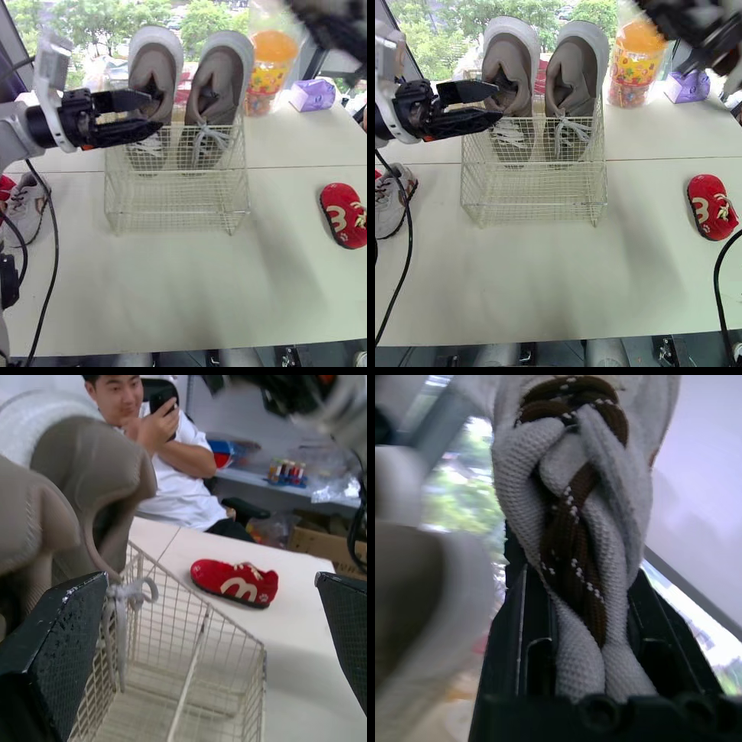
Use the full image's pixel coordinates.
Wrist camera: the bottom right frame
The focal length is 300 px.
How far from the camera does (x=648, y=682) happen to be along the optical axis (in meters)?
0.062

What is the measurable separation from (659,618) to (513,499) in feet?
0.135

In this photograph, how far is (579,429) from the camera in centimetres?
6.7

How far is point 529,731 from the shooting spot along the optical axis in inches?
2.03

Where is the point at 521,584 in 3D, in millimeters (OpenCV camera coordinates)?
(-9, 6, 70)

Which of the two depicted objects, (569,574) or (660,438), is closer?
(569,574)

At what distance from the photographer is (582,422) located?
0.066m

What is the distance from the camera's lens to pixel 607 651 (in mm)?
63

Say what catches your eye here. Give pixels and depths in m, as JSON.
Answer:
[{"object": "small grey shoe", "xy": [582, 489], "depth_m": 0.063}]

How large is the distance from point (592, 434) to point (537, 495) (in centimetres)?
1.8

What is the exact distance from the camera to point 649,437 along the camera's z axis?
83 millimetres

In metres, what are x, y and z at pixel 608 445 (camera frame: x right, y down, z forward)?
(0.011, -0.024, 0.064)

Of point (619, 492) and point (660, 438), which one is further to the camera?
point (660, 438)

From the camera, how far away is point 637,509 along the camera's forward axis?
64mm

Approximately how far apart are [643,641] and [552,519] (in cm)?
3.2

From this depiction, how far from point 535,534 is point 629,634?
3.1 centimetres

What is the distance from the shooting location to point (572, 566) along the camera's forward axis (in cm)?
6.3
